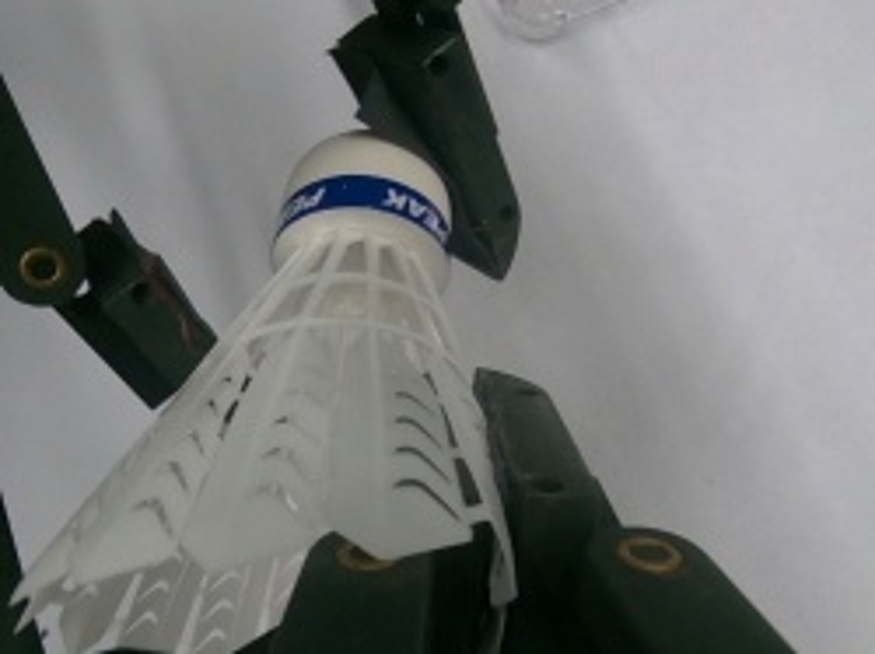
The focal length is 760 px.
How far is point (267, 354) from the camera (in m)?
0.080
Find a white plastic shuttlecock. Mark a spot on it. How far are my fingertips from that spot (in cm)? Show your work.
Where the fingertips would meet: at (464, 460), depth ≈ 11.2 cm
White plastic shuttlecock: at (316, 438), depth ≈ 7.8 cm
Ahead = object depth - fingertip depth = 7.8 - 11.2 = -3.4 cm
Right of the fingertips ≈ -1.8 cm
Down from the fingertips ≈ -0.4 cm
Total distance = sqrt(ahead^2 + right^2 + down^2) = sqrt((-3.4)^2 + (-1.8)^2 + (-0.4)^2) = 3.9 cm
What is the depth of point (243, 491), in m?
0.075
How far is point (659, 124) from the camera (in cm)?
20.6
